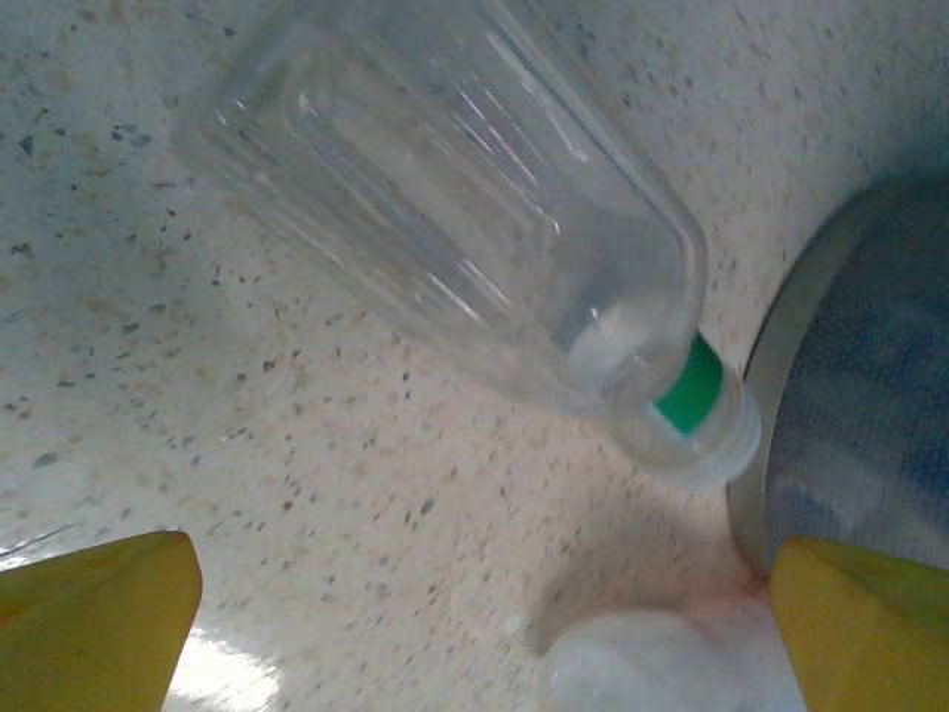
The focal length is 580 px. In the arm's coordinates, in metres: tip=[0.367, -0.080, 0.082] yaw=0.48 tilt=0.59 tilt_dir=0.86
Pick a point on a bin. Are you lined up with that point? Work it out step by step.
Bin: pixel (860, 386)
Spot straight below the gripper: (340, 425)
Gap right in the picture ~ 0.168 m
Gap up in the picture ~ -0.005 m, ignoring height (the point only appears above the landing spot because of the viewpoint)
Picture right, in the arm's axes = (cos(yaw), sin(yaw)) = (cos(0.48), sin(0.48)) = (0.887, 0.462)
Picture up, in the arm's axes = (-sin(yaw), cos(yaw)) = (-0.462, 0.887)
Move = gap right * picture right + gap up * picture up = 0.168 * (0.887, 0.462) + (-0.005) * (-0.462, 0.887) = (0.151, 0.073) m
Goal = tip + move = (0.367, -0.080) + (0.151, 0.073) = (0.518, -0.007) m
Length of the move = sqrt(0.151**2 + 0.073**2) = 0.168 m
Lined up (within 0.02 m)? 0.168 >= 0.02, so no
